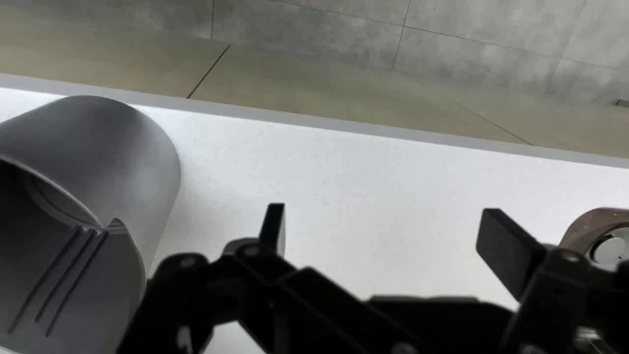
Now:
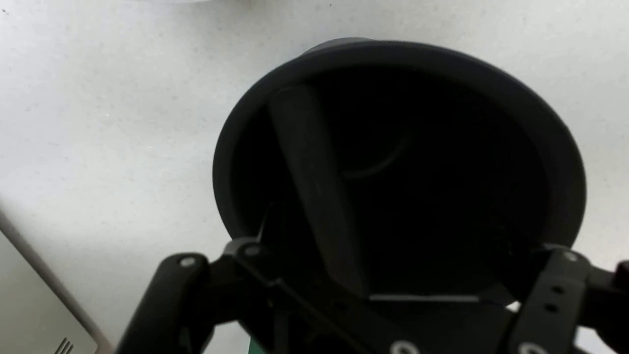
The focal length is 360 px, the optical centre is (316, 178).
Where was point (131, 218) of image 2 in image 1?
out of view
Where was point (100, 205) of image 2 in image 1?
out of view
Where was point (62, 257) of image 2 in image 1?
out of view
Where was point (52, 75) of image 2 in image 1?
out of view
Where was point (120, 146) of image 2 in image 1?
out of view
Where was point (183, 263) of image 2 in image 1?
on the gripper
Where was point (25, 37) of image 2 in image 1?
out of view
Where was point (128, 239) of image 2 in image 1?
out of view
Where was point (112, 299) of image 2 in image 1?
out of view
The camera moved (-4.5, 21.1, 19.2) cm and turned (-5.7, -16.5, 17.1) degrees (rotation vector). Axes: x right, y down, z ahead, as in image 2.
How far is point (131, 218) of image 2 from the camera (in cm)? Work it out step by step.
In image 1: out of view, so can't triangulate
Estimated depth ≈ 36.3 cm
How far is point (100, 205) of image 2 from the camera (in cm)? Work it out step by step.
In image 1: out of view, so can't triangulate
Estimated depth ≈ 35.4 cm
